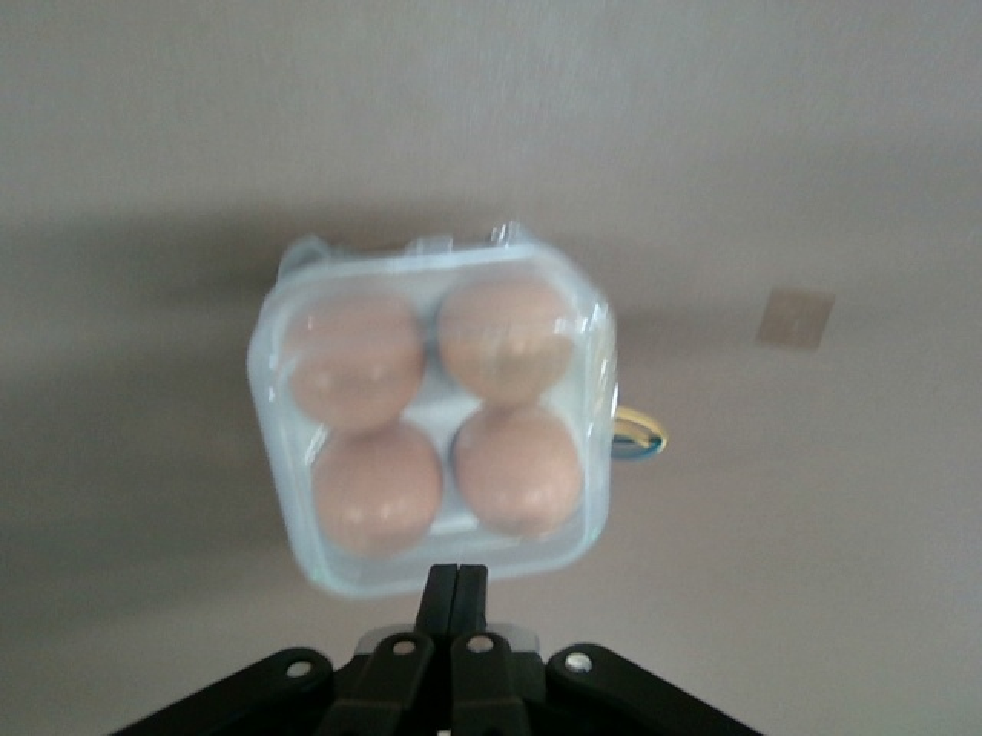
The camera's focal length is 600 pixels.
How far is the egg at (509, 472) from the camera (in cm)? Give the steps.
Actual size ≈ 4.0 cm
Edge pixels: (455, 478), (581, 466)
Size in pixels = √((581 - 455)² + (478 - 466)²) = 127 px
Distance = focal length × actual size / size in pixels = 600 × 4.0 / 127 = 18.9 cm
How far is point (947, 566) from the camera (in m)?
0.307
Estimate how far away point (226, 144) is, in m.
0.188
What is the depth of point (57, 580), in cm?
23.1
